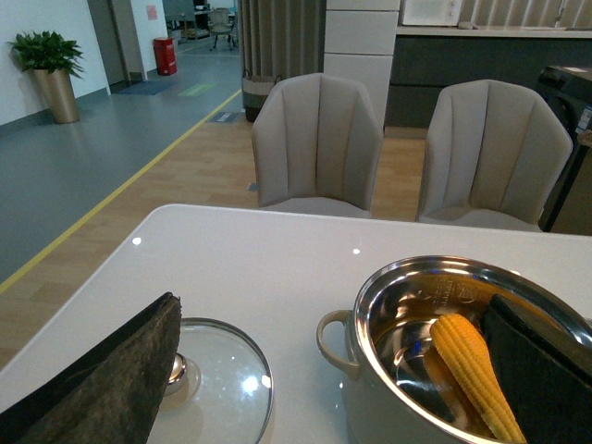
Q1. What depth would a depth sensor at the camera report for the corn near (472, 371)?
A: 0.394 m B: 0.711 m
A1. A

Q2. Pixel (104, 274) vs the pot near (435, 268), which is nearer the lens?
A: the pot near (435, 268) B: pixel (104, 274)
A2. A

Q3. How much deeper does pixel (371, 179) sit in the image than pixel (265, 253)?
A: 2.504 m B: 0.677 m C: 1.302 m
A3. B

